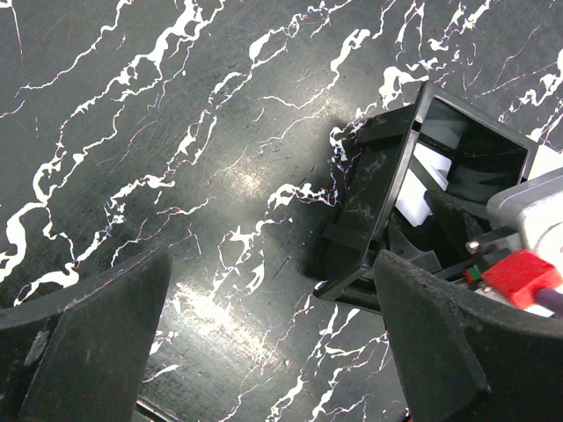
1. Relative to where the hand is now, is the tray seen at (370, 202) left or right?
right
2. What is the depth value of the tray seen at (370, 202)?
26.3 cm
